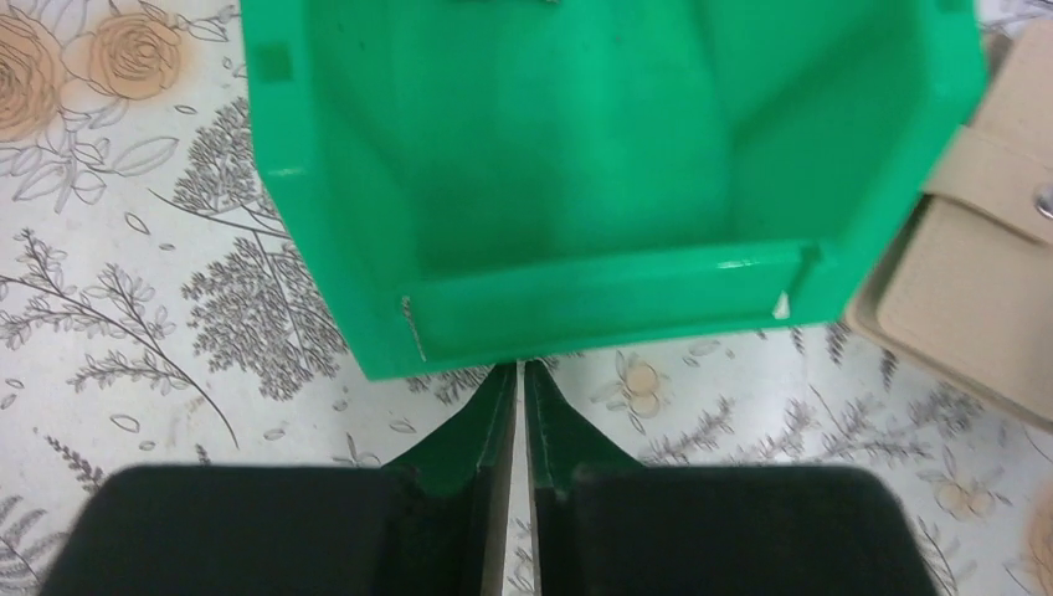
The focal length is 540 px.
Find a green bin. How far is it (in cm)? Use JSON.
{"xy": [596, 160], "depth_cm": 16.1}
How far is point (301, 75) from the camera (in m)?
0.083
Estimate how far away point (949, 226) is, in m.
0.151
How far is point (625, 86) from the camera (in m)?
0.163
